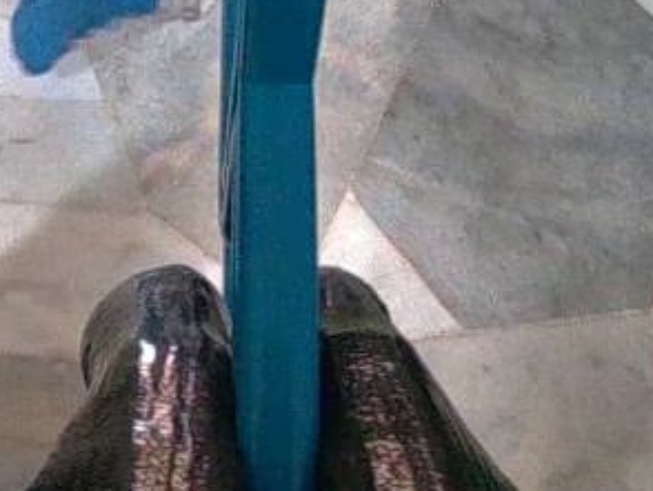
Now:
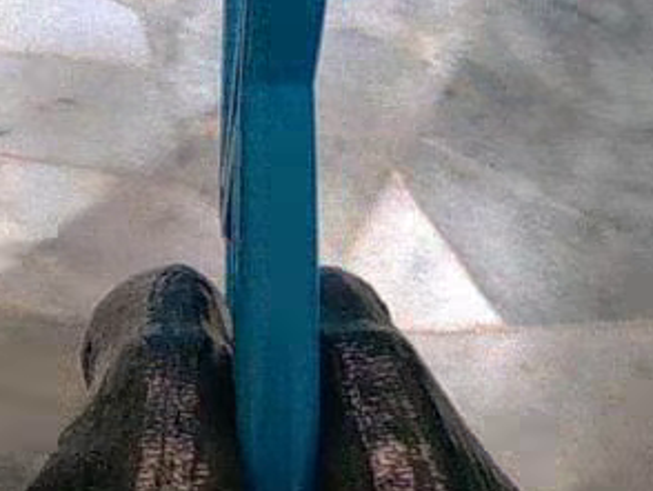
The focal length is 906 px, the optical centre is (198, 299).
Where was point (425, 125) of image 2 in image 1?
[371, 144]
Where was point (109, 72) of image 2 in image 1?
[63, 109]
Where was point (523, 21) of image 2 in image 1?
[451, 41]
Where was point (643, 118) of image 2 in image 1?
[569, 127]
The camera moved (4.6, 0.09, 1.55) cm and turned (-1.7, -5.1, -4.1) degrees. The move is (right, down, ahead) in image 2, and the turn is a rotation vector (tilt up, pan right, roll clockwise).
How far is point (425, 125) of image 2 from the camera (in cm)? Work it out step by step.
In image 1: (371, 144)
Lens distortion: small
With the camera's turn undone = (371, 144) rotated by (1.7, 5.1, 4.1) degrees = (469, 129)
Parallax in x = 469 − 425 = 44 px
Pixels from centre = 469 − 198 = 271 px
Depth = (focal length × move right − pixels from centre × move ahead) ÷ parallax = (906 × 4.6 − 271 × 1.55) ÷ 44 = (4167.6 − 420.05) ÷ 44 = 3747.55 ÷ 44 = 85.2 cm
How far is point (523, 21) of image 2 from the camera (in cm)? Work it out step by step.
In image 1: (451, 41)
Lens distortion: small
With the camera's turn undone = (451, 41) rotated by (1.7, 5.1, 4.1) degrees = (563, 26)
Parallax in x = 563 − 523 = 40 px
Pixels from centre = 563 − 198 = 365 px
Depth = (focal length × move right − pixels from centre × move ahead) ÷ parallax = (906 × 4.6 − 365 × 1.55) ÷ 40 = (4167.6 − 565.75) ÷ 40 = 3601.85 ÷ 40 = 90.0 cm
